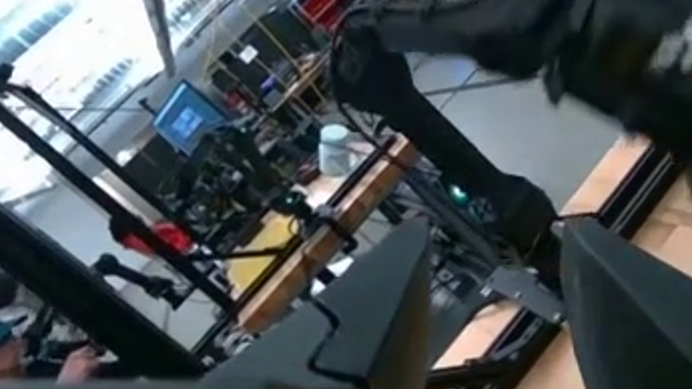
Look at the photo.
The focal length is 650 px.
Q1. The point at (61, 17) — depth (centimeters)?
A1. Maybe 421.7 centimeters.

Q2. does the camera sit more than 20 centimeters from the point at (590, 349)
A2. no

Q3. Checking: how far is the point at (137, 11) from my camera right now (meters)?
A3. Somewhere near 4.512 meters.

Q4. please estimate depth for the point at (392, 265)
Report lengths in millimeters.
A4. Its depth is about 86 millimeters.

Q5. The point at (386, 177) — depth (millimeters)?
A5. Estimated at 2058 millimeters.

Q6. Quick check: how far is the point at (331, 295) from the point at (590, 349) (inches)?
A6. Around 1.5 inches, point to point.

